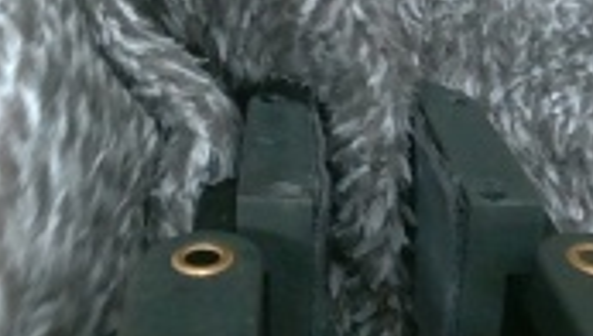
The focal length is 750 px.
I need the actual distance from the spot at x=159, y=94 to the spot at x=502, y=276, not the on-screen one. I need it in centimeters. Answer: 4.4 cm.
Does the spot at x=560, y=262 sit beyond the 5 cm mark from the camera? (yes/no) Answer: Yes.
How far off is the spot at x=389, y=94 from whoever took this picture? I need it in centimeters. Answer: 9.1 cm.
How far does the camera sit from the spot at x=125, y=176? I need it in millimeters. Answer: 89 mm.
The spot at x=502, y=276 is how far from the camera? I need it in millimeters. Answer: 76 mm.
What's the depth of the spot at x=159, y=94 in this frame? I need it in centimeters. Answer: 8.9 cm.
